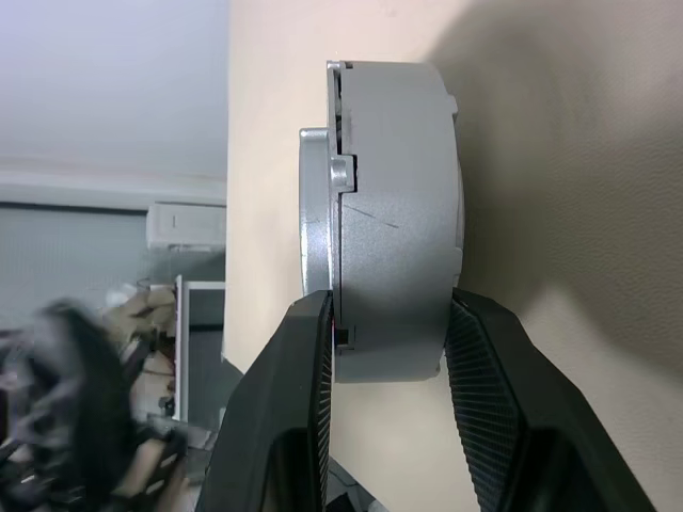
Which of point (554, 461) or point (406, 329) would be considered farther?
point (406, 329)

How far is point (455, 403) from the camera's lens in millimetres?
85

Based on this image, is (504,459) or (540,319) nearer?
(504,459)

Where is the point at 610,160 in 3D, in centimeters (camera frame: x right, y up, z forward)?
(5.7, 2.0, 8.6)

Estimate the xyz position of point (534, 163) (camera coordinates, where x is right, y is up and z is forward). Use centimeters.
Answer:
(4.8, 2.2, 10.2)

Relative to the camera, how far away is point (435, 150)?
0.084 metres

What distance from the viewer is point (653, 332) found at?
0.080 m

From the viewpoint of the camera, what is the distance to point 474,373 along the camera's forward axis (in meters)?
0.075

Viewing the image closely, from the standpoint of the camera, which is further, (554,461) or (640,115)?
(640,115)

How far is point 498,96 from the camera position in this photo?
11.2cm

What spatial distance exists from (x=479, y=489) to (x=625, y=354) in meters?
0.041

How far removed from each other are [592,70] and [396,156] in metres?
0.047

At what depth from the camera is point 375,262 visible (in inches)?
3.31

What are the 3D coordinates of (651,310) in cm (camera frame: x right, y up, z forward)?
(6.1, -1.1, 8.0)

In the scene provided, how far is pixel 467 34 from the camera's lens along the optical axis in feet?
0.407

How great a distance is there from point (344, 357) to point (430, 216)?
3.6cm

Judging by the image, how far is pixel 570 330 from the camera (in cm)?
9.5

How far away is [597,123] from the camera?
8.9 cm

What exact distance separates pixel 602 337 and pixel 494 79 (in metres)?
0.071

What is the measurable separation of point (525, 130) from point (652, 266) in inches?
1.72

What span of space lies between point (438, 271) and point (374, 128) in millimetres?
32
